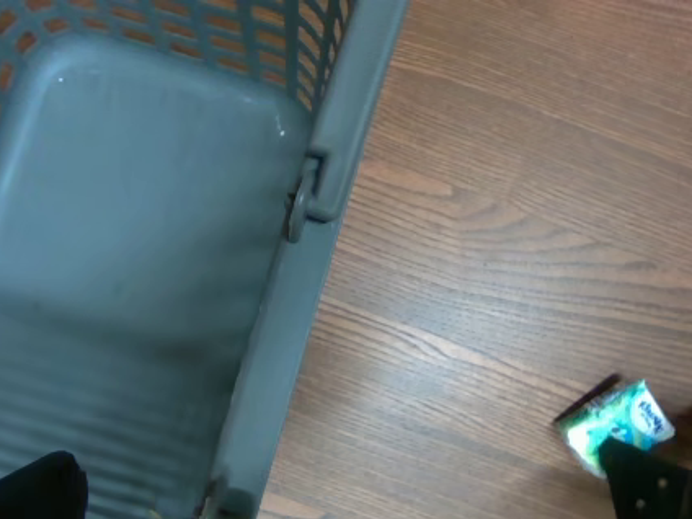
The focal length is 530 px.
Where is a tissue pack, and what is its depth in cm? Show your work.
Location: (617, 420)
Edge pixels: (571, 450), (655, 399)
Size in pixels = √((655 - 571)² + (450 - 399)²) = 98 px
True size ≈ 7.6 cm
Distance from the camera = focal length × true size / size in pixels = 530 × 7.6 / 98 = 41.1 cm
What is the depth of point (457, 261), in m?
0.439
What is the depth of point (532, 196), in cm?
44.7
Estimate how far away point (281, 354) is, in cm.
15.5
